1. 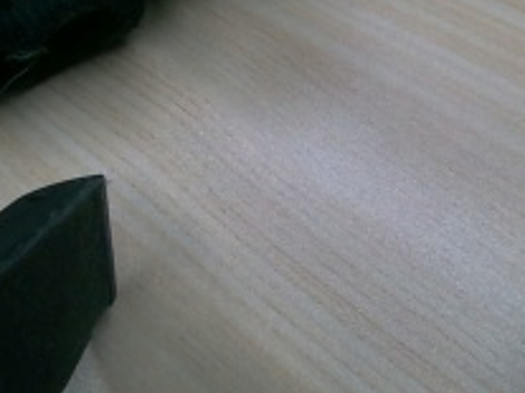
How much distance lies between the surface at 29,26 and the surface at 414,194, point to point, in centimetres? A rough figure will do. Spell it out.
eight centimetres
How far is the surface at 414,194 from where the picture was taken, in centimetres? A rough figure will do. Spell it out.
ten centimetres
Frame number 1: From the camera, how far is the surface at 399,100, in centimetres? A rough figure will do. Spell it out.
eleven centimetres
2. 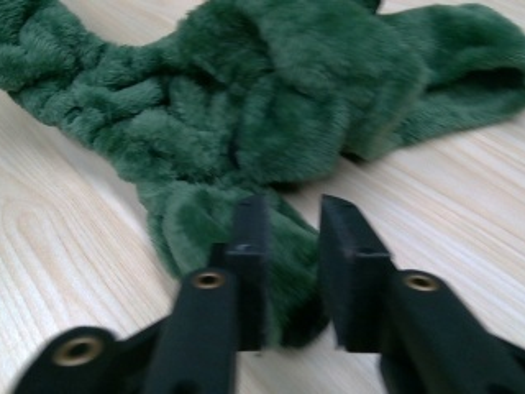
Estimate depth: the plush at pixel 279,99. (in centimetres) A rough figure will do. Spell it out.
fourteen centimetres
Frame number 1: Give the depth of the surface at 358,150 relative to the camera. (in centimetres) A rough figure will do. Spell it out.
eleven centimetres
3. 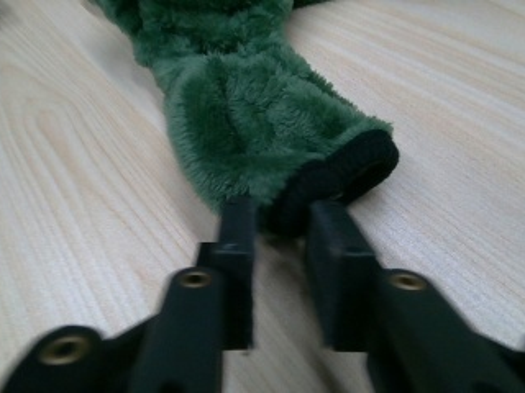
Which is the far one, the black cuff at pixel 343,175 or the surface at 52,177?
the surface at 52,177
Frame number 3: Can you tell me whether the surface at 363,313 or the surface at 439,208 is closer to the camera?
the surface at 363,313
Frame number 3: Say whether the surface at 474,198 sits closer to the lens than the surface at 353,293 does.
no
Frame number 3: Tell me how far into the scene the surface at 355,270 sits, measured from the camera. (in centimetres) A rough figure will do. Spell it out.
seven centimetres
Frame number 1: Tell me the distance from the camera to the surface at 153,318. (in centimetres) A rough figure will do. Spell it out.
ten centimetres
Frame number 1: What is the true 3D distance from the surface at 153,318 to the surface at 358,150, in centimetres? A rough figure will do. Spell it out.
five centimetres
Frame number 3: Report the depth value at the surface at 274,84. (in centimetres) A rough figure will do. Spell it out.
twelve centimetres
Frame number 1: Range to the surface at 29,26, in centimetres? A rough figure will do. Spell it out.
ten centimetres
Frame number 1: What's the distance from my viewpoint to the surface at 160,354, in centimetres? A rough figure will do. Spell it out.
ten centimetres
